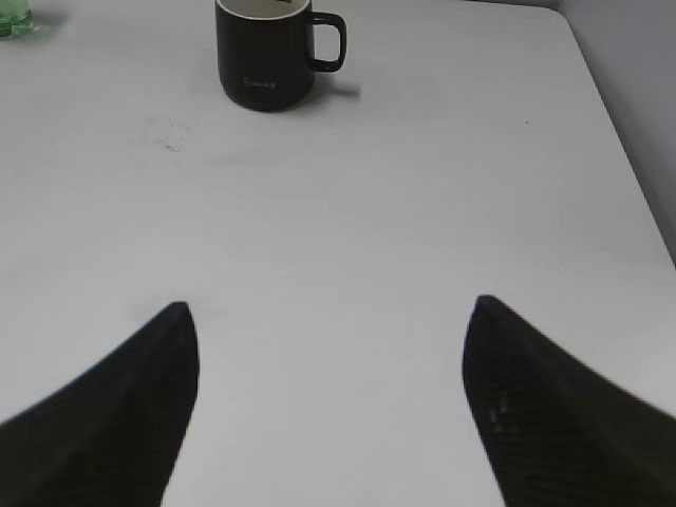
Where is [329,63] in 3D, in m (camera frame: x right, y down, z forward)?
(-0.010, -0.157, 0.477)

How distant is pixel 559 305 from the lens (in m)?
0.371

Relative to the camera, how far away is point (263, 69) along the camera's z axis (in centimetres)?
44.2

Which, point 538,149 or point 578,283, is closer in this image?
point 578,283

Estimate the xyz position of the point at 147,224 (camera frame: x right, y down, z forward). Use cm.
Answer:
(-14.4, -0.7, 39.0)

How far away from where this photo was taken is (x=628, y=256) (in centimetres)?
40.1

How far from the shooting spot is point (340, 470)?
295 mm

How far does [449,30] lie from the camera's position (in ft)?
1.887

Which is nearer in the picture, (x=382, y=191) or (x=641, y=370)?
(x=641, y=370)

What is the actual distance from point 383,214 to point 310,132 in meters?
0.110

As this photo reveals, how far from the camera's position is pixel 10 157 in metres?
0.422

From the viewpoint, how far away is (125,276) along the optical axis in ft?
1.186

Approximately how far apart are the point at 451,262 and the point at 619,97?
0.964ft

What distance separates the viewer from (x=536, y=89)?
0.519 meters

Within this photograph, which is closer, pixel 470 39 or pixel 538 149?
pixel 538 149

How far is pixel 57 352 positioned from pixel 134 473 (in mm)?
281

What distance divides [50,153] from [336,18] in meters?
0.263
